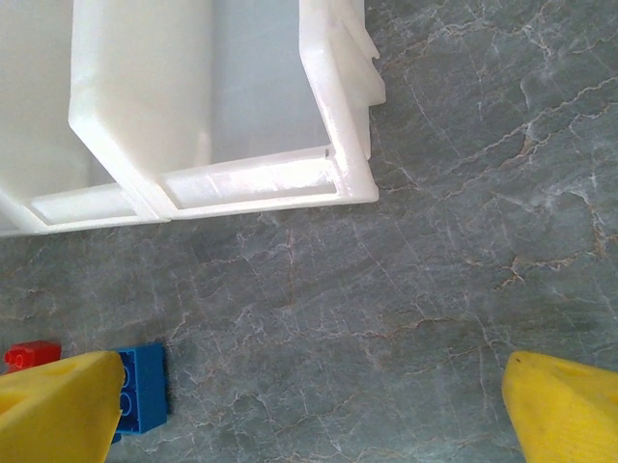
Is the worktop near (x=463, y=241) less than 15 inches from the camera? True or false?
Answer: True
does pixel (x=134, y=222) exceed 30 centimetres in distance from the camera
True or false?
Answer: False
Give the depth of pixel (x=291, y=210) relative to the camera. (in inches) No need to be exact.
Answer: 8 inches
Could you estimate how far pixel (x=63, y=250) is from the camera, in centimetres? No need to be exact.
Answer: 30 centimetres
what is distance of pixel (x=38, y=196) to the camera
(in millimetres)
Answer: 244 millimetres
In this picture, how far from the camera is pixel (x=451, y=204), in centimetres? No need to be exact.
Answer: 17 centimetres
